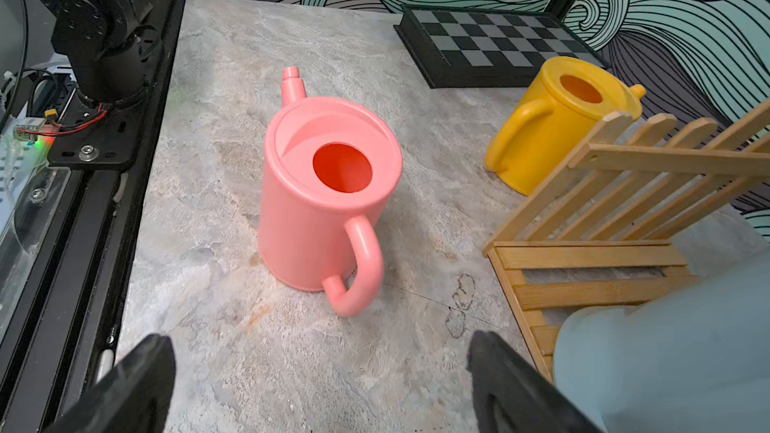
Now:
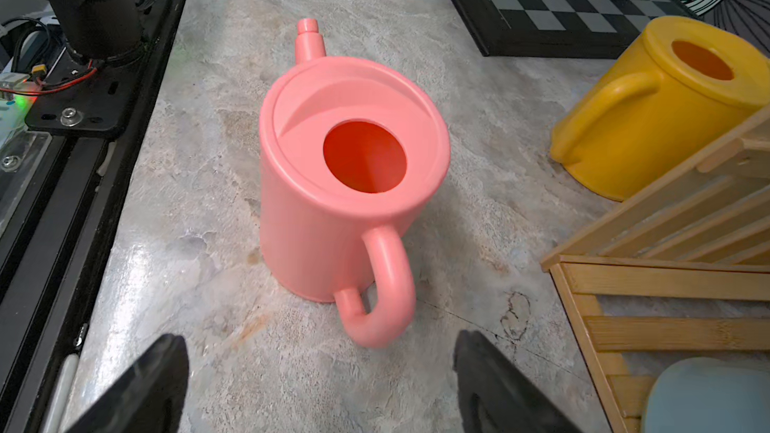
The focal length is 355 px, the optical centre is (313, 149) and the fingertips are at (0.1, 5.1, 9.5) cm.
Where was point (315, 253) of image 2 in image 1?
[308, 244]
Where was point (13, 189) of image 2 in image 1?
[42, 217]
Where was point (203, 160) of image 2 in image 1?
[205, 184]
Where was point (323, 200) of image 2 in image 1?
[315, 199]
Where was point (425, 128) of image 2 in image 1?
[385, 147]
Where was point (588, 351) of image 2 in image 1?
[517, 312]
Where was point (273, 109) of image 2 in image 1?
[275, 136]
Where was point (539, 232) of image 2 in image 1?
[480, 227]
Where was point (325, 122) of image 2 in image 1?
[313, 145]
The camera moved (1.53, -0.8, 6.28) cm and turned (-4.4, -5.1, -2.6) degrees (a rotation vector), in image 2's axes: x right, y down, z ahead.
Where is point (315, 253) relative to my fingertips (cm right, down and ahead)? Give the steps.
In image 1: (308, 244)
Lens distortion: small
With the camera's turn undone = (308, 244) rotated by (4.4, 5.1, 2.6) degrees = (336, 216)
Parallax in y = 216 − 253 = -37 px
Pixels from centre = 216 − 149 = 67 px
Depth = (focal length × move down − pixels from centre × move ahead) ÷ parallax = (355 × (-0.8) − 67 × 6.28) ÷ (-37) = (-284 − 420.76) ÷ (-37) = -704.76 ÷ (-37) = 19.0 cm
Right of the camera ≈ 0.1 cm
Down from the camera ≈ 5.3 cm
From the fingertips = (right, down, depth) − fingertips = (0.1, 5.3, 19.0) − (0.1, 5.1, 9.5) = (0.0, 0.2, 9.5) cm
Is that point where the fingertips would close? no
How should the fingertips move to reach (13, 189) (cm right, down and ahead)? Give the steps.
In image 1: (42, 217)
Lens distortion: small
With the camera's turn undone = (42, 217) rotated by (4.4, 5.1, 2.6) degrees = (89, 175)
Parallax in x = 89 − 13 = 76 px
Pixels from centre = 89 − 313 = -224 px
Depth = (focal length × move right − pixels from centre × move ahead) ÷ parallax = (355 × 1.53 − (-224) × 6.28) ÷ 76 = (543.15 − (-1406.72)) ÷ 76 = 1949.87 ÷ 76 = 25.7 cm
Right of the camera ≈ -21.9 cm
Down from the camera ≈ 2.8 cm
From the fingertips = (right, down, depth) − fingertips = (-21.9, 2.8, 25.7) − (0.1, 5.1, 9.5) = (-22.0, -2.3, 16.2) cm
Is that point where the fingertips would close? no
